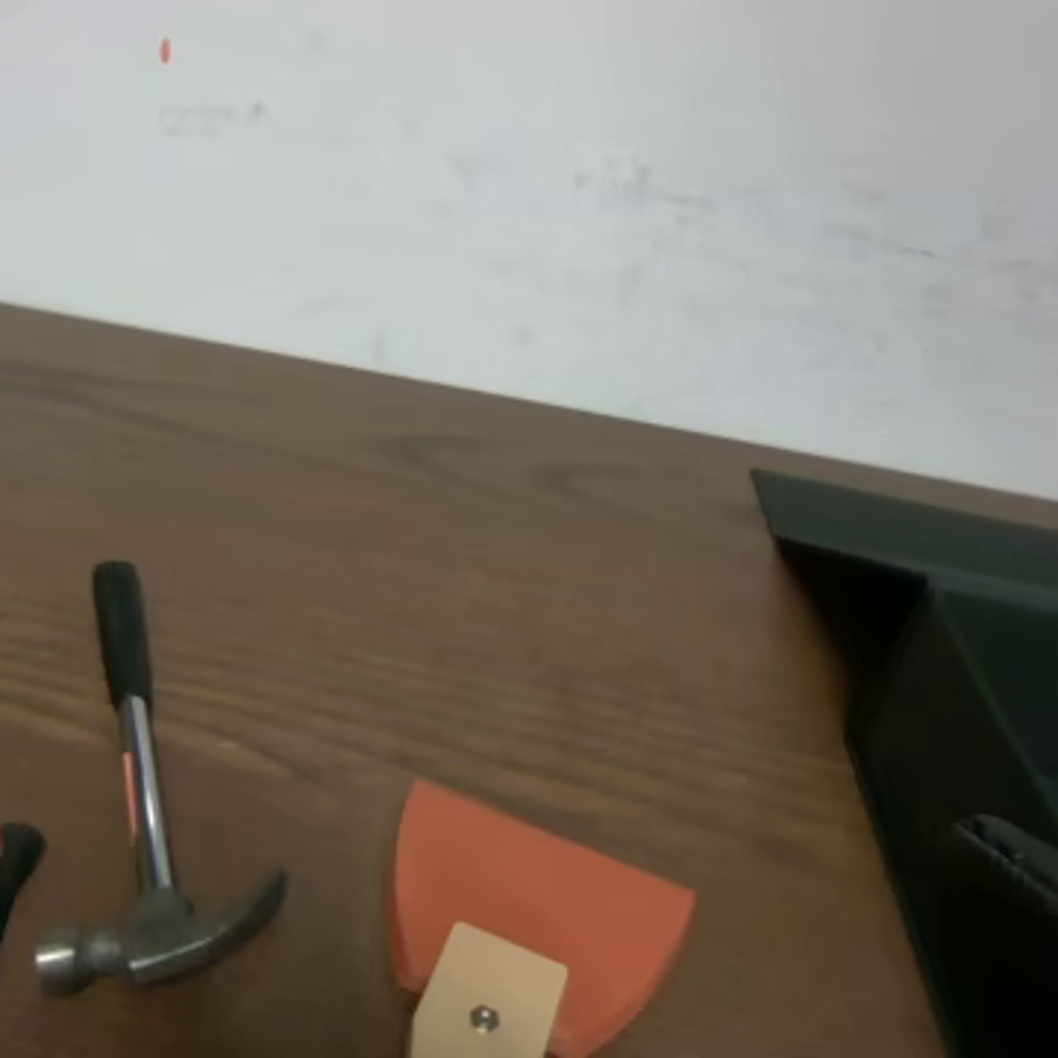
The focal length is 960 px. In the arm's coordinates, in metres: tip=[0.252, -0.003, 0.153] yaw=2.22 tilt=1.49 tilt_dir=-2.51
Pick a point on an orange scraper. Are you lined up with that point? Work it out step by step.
Orange scraper: pixel (524, 927)
Where the gripper would land if lowered vertically: below the picture
Gap right in the picture ≈ 0.045 m
Gap up in the picture ≈ 0.112 m
Picture right, in the arm's axes = (cos(yaw), sin(yaw)) = (cos(2.22), sin(2.22)) = (-0.605, 0.797)
Picture up, in the arm's axes = (-sin(yaw), cos(yaw)) = (-0.797, -0.605)
Move = gap right · picture right + gap up · picture up = 0.045 · (-0.605, 0.797) + 0.112 · (-0.797, -0.605) = (-0.116, -0.032) m
Target = tip + move = (0.252, -0.003) + (-0.116, -0.032) = (0.136, -0.035) m
Distance to move = √((-0.116)² + (-0.032)²) = 0.120 m
Lined up (within 0.02 m)? 0.120 ≥ 0.02, so no
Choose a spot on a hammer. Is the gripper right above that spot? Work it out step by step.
Hammer: pixel (139, 794)
Where the gripper would land if lowered vertically: below the picture
Gap right in the picture ≈ -0.074 m
Gap up in the picture ≈ 0.143 m
Picture right, in the arm's axes = (cos(yaw), sin(yaw)) = (cos(2.22), sin(2.22)) = (-0.605, 0.797)
Picture up, in the arm's axes = (-sin(yaw), cos(yaw)) = (-0.797, -0.605)
Move = gap right · picture right + gap up · picture up = -0.074 · (-0.605, 0.797) + 0.143 · (-0.797, -0.605) = (-0.069, -0.145) m
Target = tip + move = (0.252, -0.003) + (-0.069, -0.145) = (0.183, -0.148) m
Distance to move = √((-0.069)² + (-0.145)²) = 0.161 m
Lined up (within 0.02 m)? 0.161 ≥ 0.02, so no
